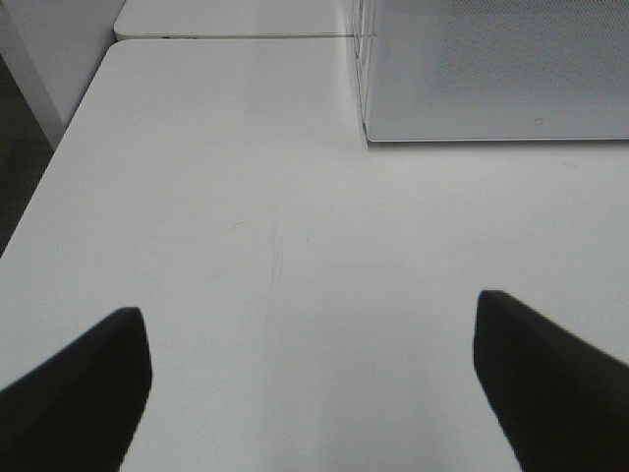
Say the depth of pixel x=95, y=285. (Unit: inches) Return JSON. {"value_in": 16.8}
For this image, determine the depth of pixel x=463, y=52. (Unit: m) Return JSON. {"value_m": 0.456}
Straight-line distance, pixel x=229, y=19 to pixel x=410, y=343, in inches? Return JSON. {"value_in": 22.6}
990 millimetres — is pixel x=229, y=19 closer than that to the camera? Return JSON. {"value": true}
